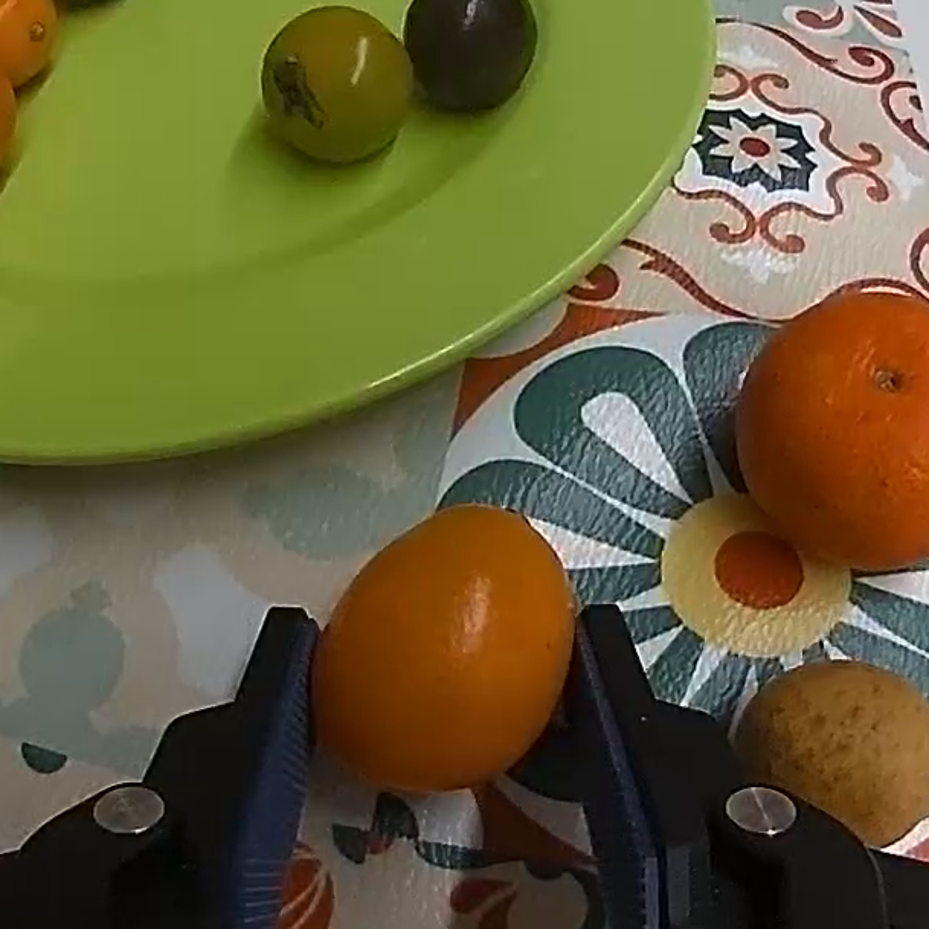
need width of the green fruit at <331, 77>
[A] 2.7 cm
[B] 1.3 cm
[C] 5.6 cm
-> [A]
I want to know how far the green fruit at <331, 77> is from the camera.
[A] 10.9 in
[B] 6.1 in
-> [B]
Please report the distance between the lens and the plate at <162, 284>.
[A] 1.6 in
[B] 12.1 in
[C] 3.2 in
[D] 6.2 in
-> [D]
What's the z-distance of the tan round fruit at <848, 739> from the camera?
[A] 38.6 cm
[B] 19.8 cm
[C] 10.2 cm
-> [C]
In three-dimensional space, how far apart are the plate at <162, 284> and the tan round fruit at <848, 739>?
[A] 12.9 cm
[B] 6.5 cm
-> [A]
